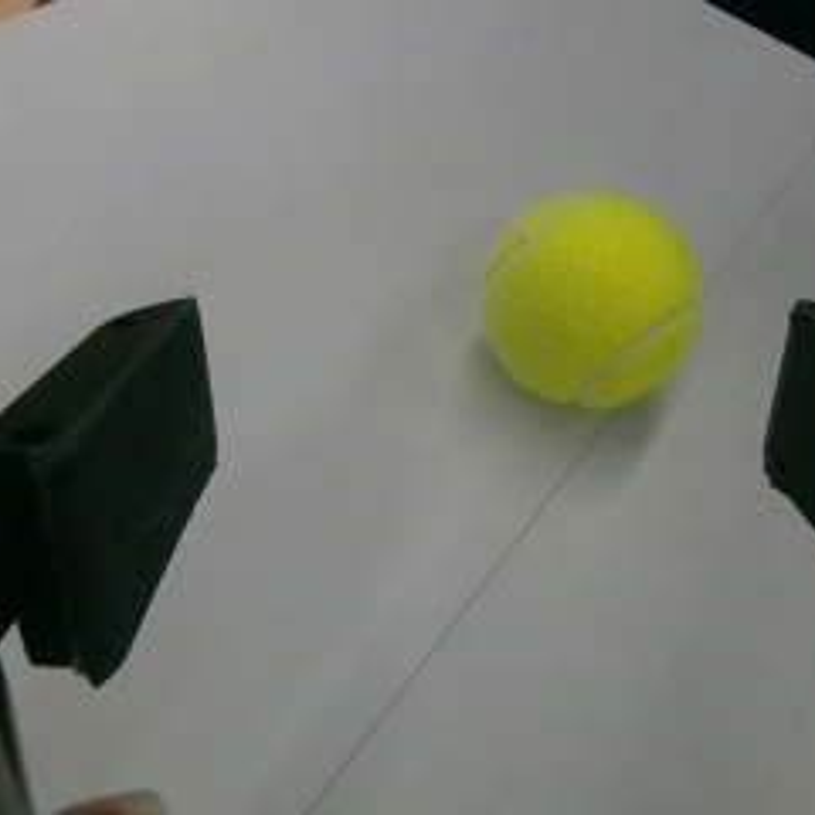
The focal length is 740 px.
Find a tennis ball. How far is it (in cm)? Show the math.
Location: (585, 300)
Opposite edges: (589, 191), (589, 405)
Size in pixels = 405 − 191 = 214 px
Real size ≈ 6.3 cm
Depth = focal length × real size / size in pixels = 740 × 6.3 / 214 = 21.8 cm
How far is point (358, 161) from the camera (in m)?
0.298
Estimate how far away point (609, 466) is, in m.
0.241
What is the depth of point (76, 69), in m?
0.300
